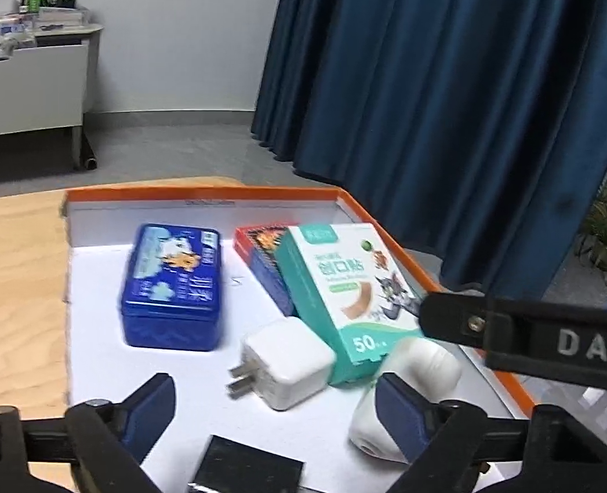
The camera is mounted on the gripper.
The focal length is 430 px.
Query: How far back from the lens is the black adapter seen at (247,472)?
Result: 164 millimeters.
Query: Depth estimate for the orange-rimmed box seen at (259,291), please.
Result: 304 millimeters.
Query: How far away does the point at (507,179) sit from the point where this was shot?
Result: 978 millimeters.
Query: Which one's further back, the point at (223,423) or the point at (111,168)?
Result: The point at (111,168).
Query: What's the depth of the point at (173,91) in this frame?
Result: 1619 millimeters.
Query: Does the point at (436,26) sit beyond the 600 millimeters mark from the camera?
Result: Yes.
